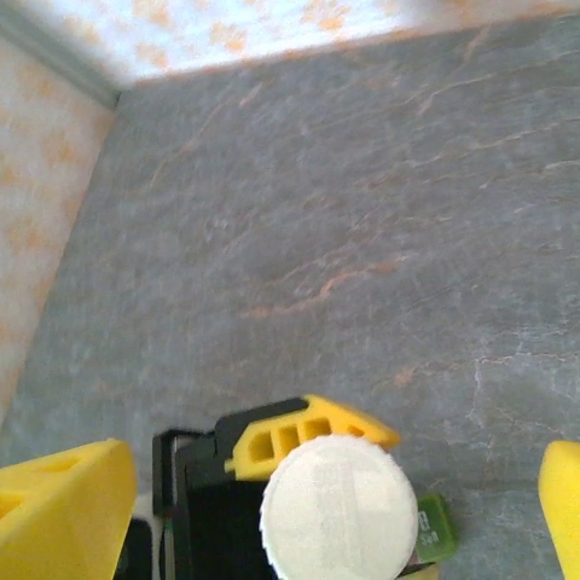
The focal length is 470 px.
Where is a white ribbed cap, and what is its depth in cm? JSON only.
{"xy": [340, 502], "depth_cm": 12.5}
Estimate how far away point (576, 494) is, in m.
0.081
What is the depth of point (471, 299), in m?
0.381
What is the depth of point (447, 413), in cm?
36.5
